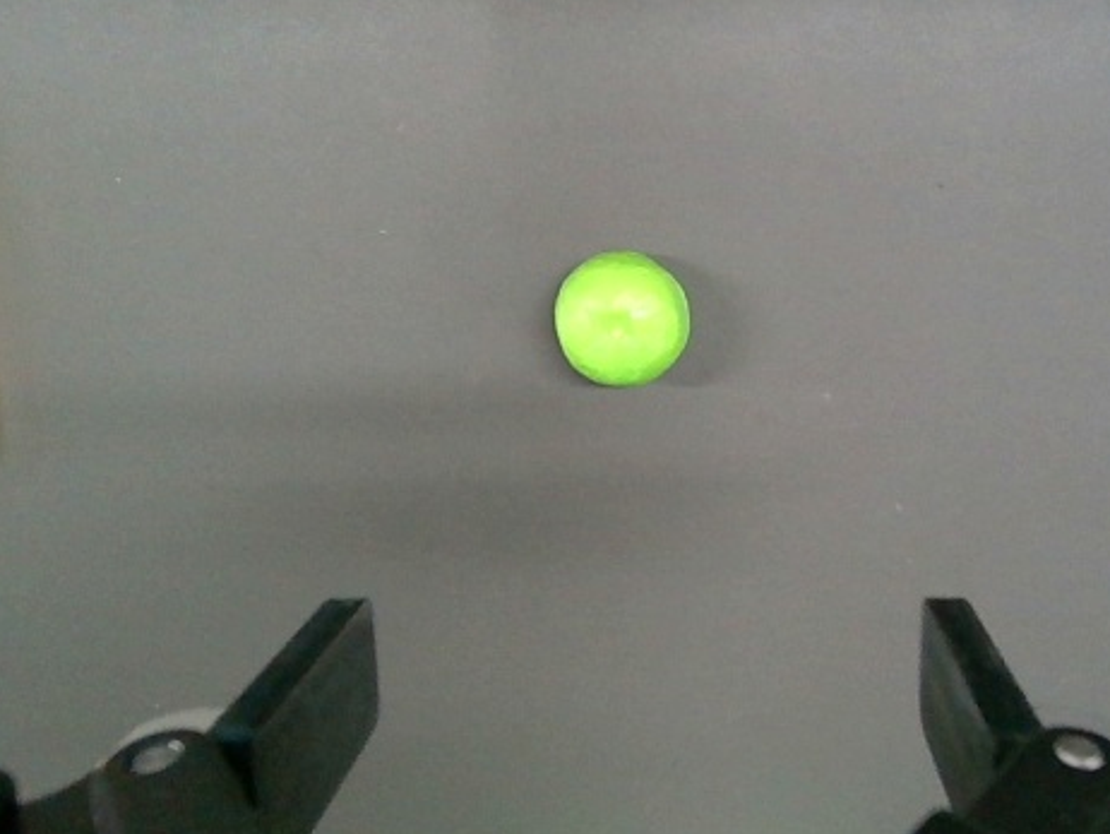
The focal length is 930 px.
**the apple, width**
7.6 cm

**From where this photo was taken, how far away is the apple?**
50.3 cm

